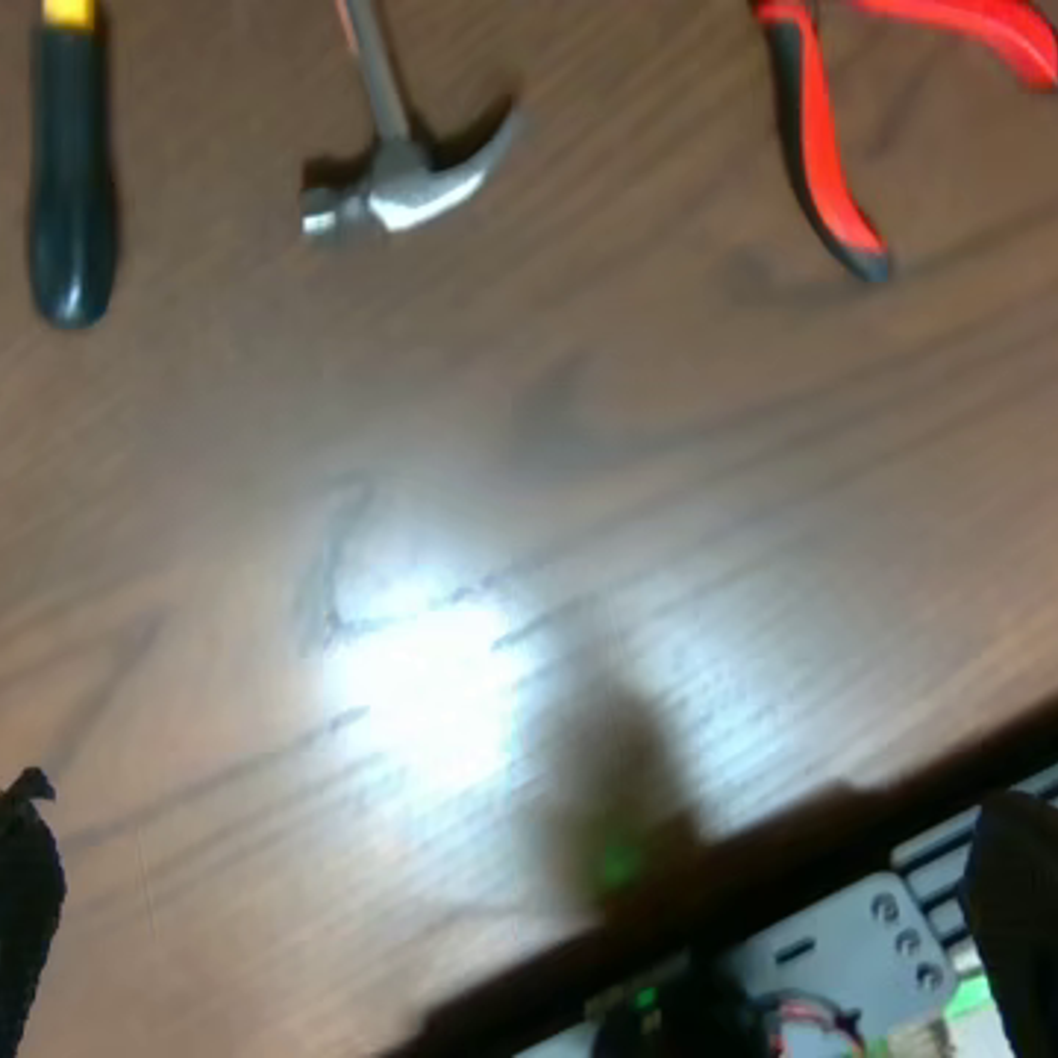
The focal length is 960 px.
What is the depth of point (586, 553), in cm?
31.0
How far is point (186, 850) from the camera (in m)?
0.343
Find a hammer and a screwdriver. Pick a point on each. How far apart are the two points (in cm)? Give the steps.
Hammer: pixel (404, 192), depth ~ 26.4 cm
Screwdriver: pixel (72, 207), depth ~ 25.4 cm
Gap in the image plane ~ 8.8 cm
Depth gap = 26.4 - 25.4 = 1.0 cm
Distance = sqrt(gap in the image plane**2 + depth gap**2) = sqrt(8.8**2 + 1.0**2) = 8.9 cm
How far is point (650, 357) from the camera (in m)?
0.289
